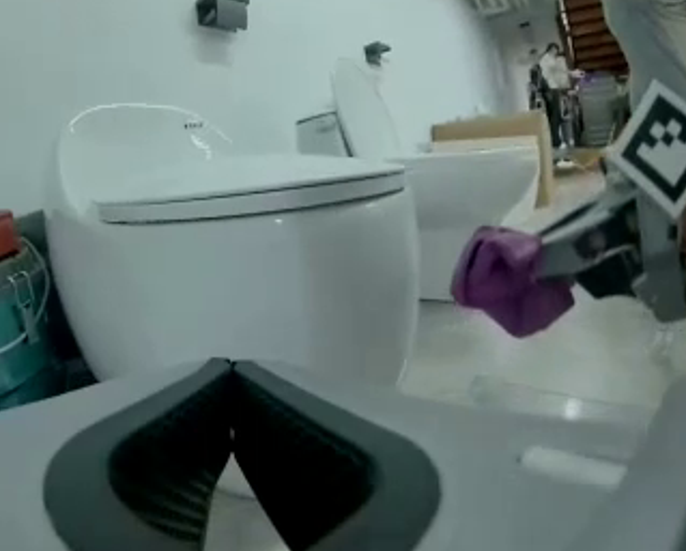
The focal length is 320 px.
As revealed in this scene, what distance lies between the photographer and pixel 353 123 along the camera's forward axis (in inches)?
40.47

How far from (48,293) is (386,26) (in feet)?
8.02

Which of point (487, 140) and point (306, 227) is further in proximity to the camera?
point (487, 140)

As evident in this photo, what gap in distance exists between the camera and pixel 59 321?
18.48 inches

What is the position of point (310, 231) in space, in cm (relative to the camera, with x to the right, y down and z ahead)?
(-2.4, -3.4, 25.1)

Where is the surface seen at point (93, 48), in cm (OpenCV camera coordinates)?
(-67.7, -63.9, 58.1)

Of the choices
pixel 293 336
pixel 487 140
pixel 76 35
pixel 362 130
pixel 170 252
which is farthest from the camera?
pixel 487 140

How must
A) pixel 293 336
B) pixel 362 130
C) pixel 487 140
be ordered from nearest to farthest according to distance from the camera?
pixel 293 336 → pixel 362 130 → pixel 487 140

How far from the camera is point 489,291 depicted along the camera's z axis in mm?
296

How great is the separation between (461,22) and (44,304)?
15.835 ft

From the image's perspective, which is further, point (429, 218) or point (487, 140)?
point (487, 140)

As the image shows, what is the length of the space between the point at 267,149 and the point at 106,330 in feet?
3.41

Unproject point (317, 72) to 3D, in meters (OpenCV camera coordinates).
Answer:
(-0.075, -0.964, 1.371)

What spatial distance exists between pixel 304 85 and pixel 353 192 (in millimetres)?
1321

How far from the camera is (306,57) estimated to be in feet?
4.26

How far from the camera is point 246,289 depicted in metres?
0.26

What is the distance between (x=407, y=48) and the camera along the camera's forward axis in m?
2.17

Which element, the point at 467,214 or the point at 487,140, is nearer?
the point at 467,214

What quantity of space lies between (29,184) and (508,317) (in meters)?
0.99

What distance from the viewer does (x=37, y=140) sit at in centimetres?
53.0

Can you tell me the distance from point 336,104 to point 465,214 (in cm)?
52.6

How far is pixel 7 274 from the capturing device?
318 millimetres

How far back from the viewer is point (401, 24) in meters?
2.08
